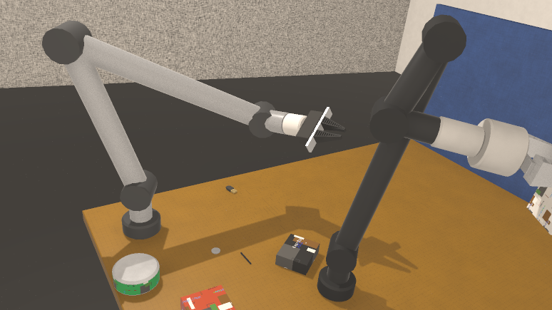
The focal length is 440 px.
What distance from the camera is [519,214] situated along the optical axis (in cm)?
117.8

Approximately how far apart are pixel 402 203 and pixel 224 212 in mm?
474

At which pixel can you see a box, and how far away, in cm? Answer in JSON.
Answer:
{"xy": [297, 254], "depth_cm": 91.7}

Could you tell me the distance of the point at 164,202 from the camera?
1.086 m

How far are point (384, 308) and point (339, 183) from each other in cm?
45.7

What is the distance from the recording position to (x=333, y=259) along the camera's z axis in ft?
2.643

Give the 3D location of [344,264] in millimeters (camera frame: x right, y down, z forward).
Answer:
(124, 200, 804)

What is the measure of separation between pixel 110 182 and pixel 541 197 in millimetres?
2291

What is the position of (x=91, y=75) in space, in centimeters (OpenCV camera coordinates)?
(-33.4, -14.3, 81.0)

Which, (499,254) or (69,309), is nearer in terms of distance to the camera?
(499,254)

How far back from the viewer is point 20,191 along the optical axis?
93.80 inches

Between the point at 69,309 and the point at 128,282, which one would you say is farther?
the point at 69,309

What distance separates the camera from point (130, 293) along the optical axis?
80.9 cm

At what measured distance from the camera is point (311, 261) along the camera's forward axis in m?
0.918

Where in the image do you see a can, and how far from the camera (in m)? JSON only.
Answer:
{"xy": [135, 274], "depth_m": 0.817}

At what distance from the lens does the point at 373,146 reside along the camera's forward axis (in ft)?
4.847

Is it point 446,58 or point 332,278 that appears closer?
point 446,58

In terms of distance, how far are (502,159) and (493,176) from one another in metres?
0.762

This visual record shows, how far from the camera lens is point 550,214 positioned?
67.1 cm
